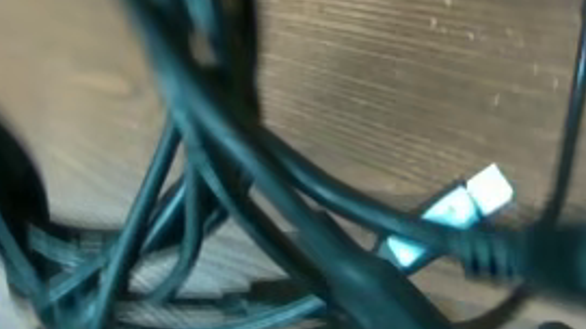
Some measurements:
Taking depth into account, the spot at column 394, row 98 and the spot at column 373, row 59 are 0.02 m apart.
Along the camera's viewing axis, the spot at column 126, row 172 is 0.49 m out.
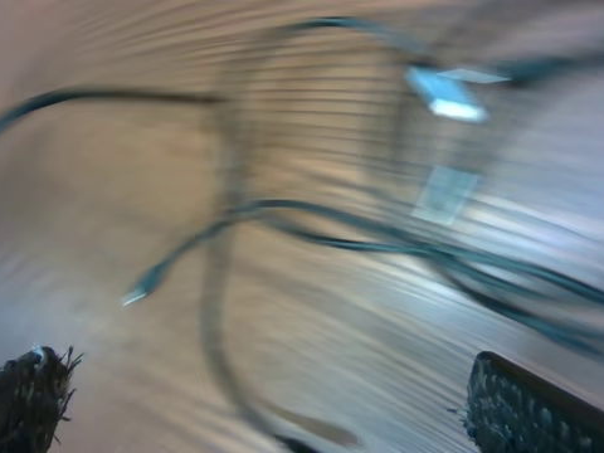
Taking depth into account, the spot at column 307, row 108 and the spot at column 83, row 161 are 0.22 m apart.
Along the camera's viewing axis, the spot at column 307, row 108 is 0.25 m out.
